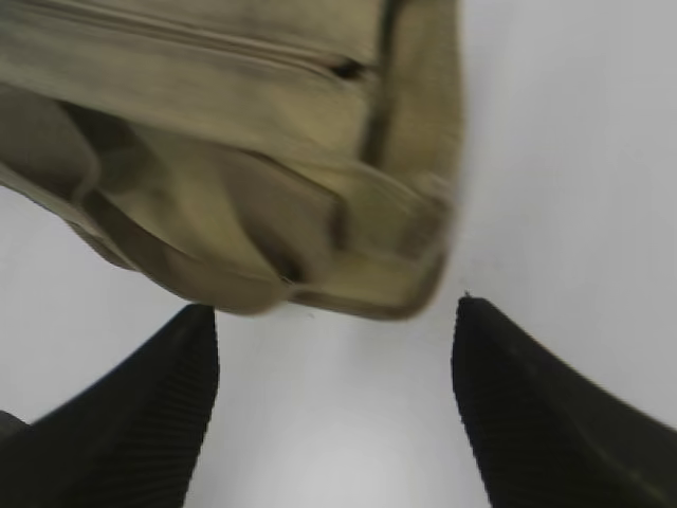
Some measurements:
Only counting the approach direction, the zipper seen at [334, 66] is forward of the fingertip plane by 120mm.
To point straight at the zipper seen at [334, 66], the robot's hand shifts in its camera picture up.
